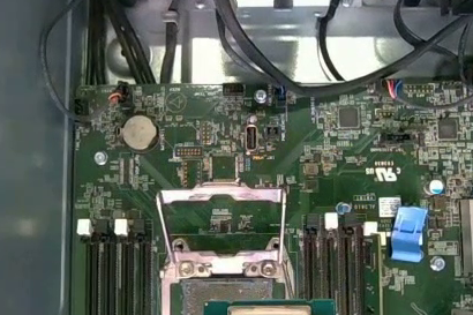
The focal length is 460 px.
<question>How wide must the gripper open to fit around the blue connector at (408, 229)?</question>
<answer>17 mm.</answer>
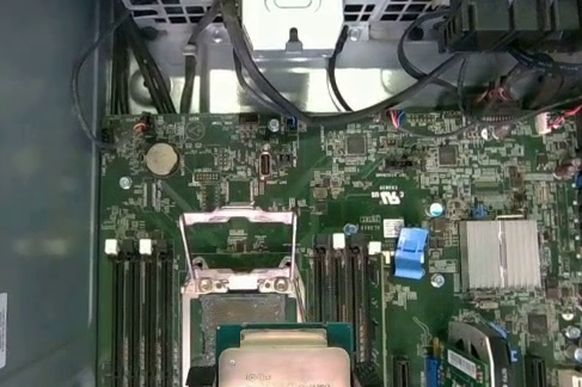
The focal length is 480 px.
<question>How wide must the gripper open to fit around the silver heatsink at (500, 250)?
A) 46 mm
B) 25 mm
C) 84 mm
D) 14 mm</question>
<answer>A</answer>
